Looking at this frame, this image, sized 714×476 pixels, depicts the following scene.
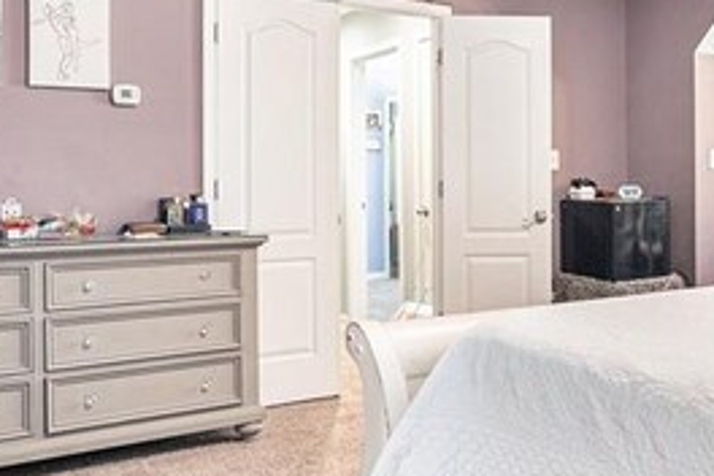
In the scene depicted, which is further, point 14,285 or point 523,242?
point 523,242

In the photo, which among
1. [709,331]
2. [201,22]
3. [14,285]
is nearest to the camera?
[709,331]

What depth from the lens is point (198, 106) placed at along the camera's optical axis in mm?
4171

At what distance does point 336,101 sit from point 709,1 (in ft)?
7.65

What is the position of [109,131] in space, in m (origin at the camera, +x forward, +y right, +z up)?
(4.03, -1.08, 0.50)

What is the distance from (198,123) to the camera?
4.17m

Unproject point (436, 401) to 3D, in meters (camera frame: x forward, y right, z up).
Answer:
(1.50, 0.15, -0.30)

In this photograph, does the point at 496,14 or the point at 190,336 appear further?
the point at 496,14

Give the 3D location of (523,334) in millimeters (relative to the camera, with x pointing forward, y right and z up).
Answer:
(1500, 314, -179)

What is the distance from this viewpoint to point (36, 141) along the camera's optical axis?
390 cm

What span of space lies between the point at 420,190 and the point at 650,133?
6.81 feet

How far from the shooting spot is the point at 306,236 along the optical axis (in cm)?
442

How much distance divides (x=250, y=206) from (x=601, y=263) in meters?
2.02

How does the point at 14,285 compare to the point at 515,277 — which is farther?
the point at 515,277

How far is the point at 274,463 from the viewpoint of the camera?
11.3 ft

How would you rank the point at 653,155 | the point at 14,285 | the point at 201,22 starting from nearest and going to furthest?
the point at 14,285, the point at 201,22, the point at 653,155

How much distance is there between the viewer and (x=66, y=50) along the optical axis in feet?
12.8

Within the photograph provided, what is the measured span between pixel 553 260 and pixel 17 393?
116 inches

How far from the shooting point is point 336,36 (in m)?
4.43

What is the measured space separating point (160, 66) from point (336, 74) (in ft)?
2.86

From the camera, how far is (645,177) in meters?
5.12

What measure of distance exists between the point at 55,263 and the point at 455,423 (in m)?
2.38

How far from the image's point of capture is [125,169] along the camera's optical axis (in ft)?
13.3
